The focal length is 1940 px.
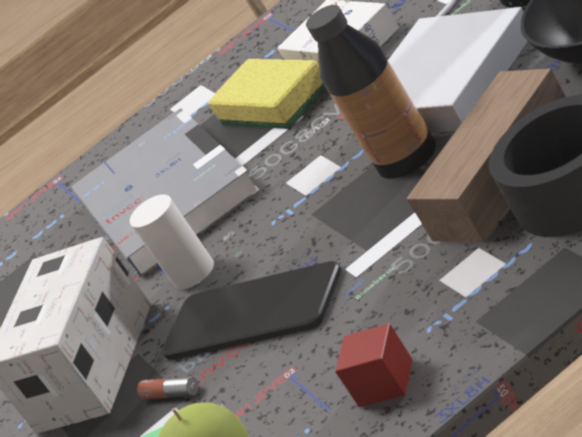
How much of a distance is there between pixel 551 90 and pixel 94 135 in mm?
2214

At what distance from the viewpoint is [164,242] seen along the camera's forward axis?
1.54 metres

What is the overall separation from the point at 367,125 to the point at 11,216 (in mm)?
468

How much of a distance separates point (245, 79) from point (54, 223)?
0.727 ft

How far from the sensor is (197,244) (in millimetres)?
1558

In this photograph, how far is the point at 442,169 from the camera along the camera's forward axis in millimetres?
1423

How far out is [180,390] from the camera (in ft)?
4.70

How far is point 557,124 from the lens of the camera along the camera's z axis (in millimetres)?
1406

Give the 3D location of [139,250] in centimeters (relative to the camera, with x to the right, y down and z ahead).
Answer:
(-12.6, 2.7, 161.1)

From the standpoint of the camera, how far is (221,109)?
173.8cm

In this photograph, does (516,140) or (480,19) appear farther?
(480,19)

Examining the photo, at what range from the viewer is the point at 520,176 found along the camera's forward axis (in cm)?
135.3

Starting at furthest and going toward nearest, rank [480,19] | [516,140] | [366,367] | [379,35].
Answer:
[379,35]
[480,19]
[516,140]
[366,367]

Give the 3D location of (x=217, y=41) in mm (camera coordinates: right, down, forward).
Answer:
(-138, -333, 3643)

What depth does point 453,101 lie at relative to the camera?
5.002 ft

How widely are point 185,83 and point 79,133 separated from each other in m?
1.79

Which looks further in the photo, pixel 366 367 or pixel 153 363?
pixel 153 363

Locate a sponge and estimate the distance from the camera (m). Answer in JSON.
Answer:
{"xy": [268, 94], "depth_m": 1.695}

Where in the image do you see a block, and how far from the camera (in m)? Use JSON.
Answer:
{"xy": [463, 165], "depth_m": 1.413}
